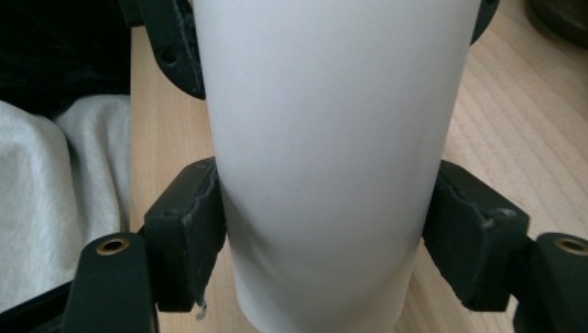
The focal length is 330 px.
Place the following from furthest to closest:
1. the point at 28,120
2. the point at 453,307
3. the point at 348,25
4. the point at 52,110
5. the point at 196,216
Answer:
1. the point at 52,110
2. the point at 28,120
3. the point at 453,307
4. the point at 196,216
5. the point at 348,25

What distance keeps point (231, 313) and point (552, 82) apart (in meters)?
0.19

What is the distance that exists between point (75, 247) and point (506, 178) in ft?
0.74

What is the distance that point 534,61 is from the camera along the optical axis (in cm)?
16.1

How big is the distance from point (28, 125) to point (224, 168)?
0.768ft

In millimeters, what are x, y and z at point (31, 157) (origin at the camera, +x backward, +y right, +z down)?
(-221, -178, -6)

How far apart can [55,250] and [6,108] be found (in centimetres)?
12.4

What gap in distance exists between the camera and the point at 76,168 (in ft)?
0.75

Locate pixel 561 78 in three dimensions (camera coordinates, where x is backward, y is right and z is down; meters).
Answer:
(-0.154, 0.126, -0.041)

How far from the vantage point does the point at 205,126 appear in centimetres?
22.2

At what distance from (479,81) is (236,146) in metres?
0.15

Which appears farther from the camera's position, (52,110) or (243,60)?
(52,110)

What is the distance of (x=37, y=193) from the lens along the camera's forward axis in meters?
0.21

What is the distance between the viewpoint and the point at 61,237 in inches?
7.35

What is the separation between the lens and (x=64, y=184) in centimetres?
21.1

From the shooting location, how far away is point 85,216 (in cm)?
20.1

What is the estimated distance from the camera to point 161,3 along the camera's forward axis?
0.07 meters

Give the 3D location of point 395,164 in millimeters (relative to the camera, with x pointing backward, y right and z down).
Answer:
(-63, 19, 0)

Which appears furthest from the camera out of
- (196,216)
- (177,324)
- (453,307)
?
(177,324)

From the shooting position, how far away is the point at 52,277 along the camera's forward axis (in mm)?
180

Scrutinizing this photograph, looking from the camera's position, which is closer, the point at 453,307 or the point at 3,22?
the point at 453,307

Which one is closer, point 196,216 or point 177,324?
point 196,216
